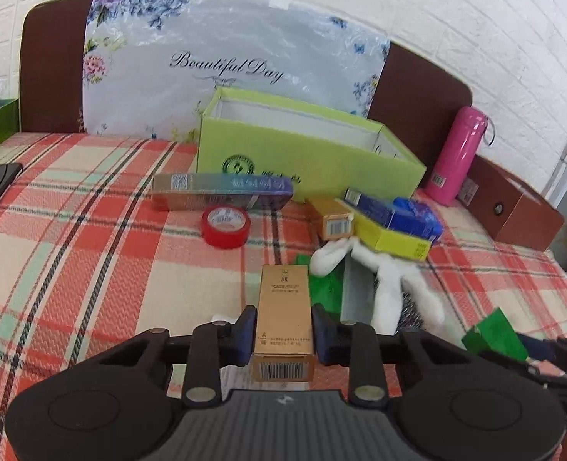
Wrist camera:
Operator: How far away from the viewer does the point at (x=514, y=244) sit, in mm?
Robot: The point at (x=514, y=244) sits about 458 millimeters away.
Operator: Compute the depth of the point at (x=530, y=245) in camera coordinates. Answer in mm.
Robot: I'd say 471 millimeters.
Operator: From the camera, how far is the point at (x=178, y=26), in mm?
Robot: Somewhere near 322 millimeters.
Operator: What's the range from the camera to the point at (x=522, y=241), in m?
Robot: 0.455 meters, roughly.
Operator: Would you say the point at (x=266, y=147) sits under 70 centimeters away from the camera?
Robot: yes
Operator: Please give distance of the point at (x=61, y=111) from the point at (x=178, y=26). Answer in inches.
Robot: The distance is about 10.0 inches.
